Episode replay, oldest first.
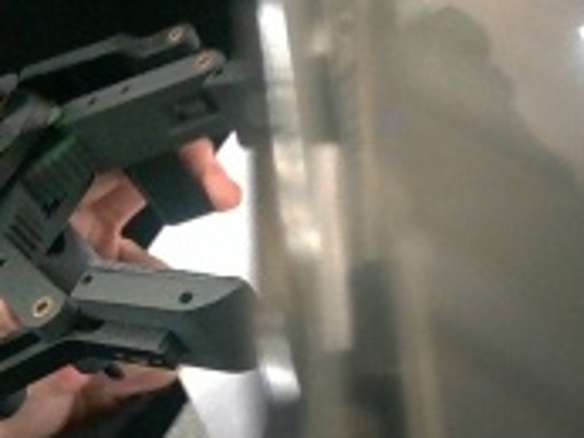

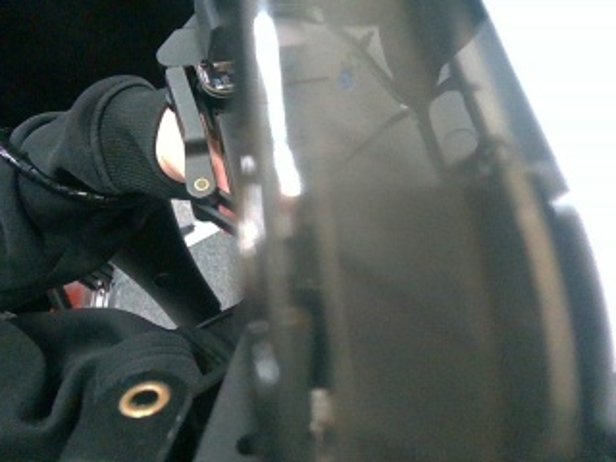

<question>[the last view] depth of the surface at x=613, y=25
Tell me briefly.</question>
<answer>That's 29.2 cm.</answer>
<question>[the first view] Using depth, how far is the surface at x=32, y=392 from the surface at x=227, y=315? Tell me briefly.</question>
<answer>Looks like 9.0 cm.</answer>
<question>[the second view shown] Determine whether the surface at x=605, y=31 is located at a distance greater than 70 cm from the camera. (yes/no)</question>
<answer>No</answer>
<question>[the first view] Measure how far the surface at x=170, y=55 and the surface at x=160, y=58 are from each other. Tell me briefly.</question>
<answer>roughly 0.3 cm</answer>
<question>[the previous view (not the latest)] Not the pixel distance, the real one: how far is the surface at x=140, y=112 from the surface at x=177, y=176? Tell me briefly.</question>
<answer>3.0 cm or so.</answer>
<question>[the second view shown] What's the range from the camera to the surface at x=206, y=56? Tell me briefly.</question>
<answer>I'd say 15.3 cm.</answer>
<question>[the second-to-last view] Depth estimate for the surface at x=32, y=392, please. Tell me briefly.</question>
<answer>22.1 cm or so.</answer>
